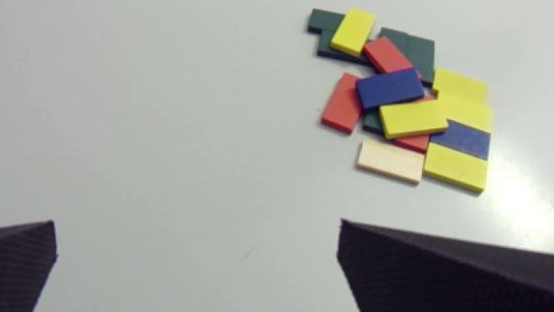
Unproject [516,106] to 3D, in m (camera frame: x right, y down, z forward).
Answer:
(0.174, -0.031, 0.300)

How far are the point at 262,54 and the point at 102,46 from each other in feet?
0.397

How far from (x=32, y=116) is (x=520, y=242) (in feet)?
1.081

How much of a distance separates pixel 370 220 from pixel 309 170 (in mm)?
47

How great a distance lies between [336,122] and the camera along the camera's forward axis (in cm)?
28.3

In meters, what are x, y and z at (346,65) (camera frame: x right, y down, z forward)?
(0.049, -0.061, 0.314)

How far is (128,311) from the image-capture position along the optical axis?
0.741 ft

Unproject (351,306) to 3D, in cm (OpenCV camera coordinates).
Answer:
(4.1, 7.9, 23.2)

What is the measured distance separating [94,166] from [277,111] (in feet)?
0.394

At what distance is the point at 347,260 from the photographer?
11.4cm

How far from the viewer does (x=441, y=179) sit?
0.269 metres

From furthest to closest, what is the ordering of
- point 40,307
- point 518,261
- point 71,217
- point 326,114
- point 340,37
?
point 340,37 → point 326,114 → point 71,217 → point 40,307 → point 518,261

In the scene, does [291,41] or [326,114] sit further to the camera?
[291,41]

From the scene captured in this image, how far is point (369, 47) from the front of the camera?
12.13 inches

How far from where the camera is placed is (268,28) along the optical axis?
13.04 inches

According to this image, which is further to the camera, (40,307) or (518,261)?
(40,307)

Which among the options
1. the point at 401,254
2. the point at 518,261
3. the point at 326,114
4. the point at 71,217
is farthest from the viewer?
the point at 326,114

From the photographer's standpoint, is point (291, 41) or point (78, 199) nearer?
point (78, 199)

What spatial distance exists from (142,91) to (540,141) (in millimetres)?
278

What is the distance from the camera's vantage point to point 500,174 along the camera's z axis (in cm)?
27.3

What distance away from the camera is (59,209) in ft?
0.831

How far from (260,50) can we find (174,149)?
97mm

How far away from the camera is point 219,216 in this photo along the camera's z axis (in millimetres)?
256
